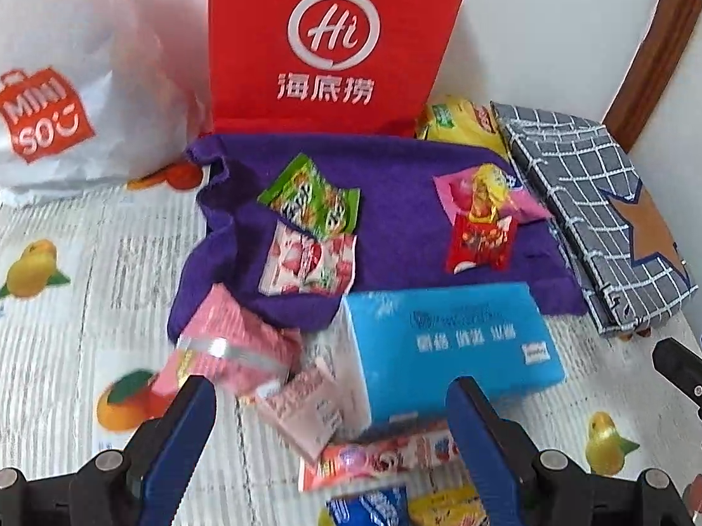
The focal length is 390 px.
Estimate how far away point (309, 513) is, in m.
0.22
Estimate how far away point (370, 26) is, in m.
0.30
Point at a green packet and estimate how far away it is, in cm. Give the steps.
Position in the image: (303, 196)
Edge pixels: (279, 176), (354, 226)
Apparent span = sqrt((354 - 279)^2 + (226 - 176)^2) = 90 px
Physical span: about 8.1 cm
Depth = focal length * physical span / apparent span = 390 * 8.1 / 90 = 35.1 cm
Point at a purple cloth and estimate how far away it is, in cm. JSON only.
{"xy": [402, 231], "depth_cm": 37.0}
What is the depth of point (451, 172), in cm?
42.7
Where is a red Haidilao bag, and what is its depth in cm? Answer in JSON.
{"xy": [335, 10], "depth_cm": 28.3}
